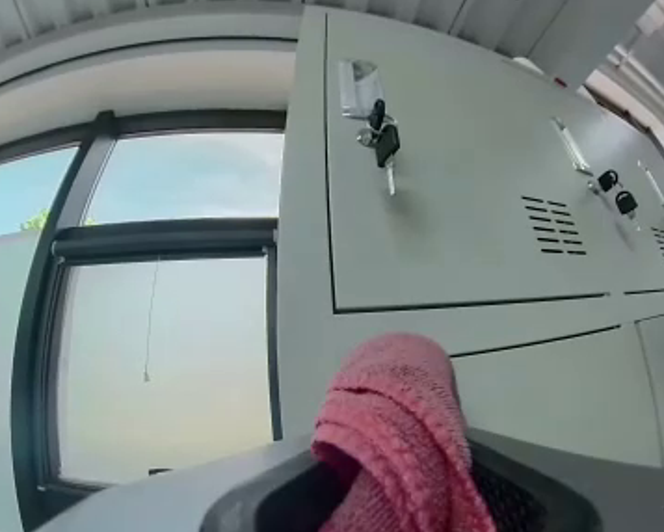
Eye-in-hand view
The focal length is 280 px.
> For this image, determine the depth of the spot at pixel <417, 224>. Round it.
7in
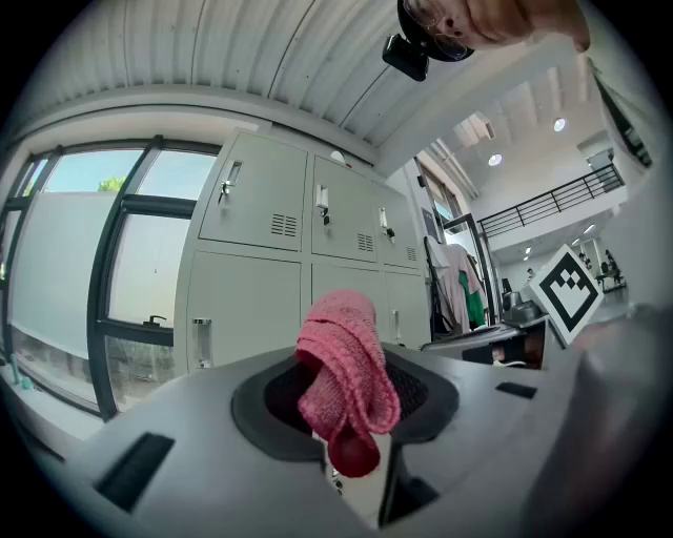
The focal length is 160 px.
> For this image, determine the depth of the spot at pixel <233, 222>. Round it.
14in
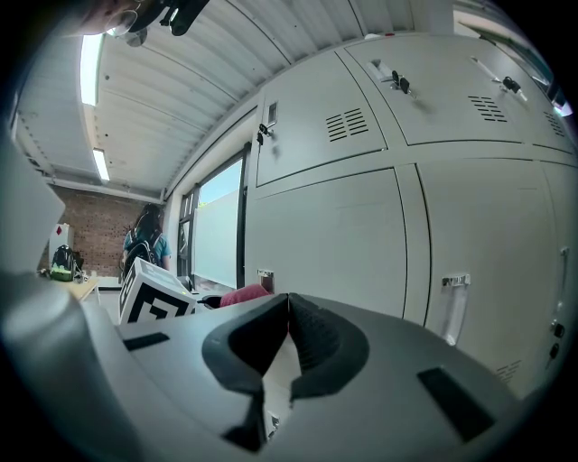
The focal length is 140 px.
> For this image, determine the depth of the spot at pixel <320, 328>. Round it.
3in
